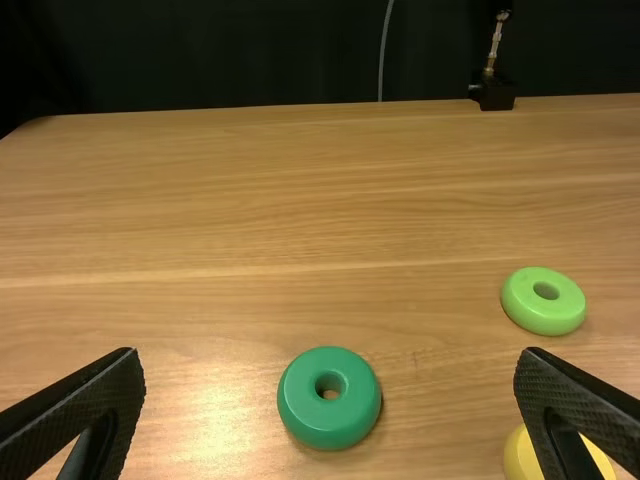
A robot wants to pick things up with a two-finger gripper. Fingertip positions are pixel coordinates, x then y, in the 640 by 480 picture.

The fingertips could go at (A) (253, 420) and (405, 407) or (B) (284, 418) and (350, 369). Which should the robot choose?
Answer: A

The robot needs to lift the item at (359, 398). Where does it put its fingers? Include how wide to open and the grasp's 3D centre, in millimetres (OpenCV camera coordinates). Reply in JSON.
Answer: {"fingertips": [[260, 405], [397, 401]], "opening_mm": 78, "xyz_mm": [3, 95, 222]}

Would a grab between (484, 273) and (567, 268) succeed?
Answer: No

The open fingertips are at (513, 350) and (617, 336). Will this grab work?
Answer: No

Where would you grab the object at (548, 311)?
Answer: [[486, 283], [597, 334]]

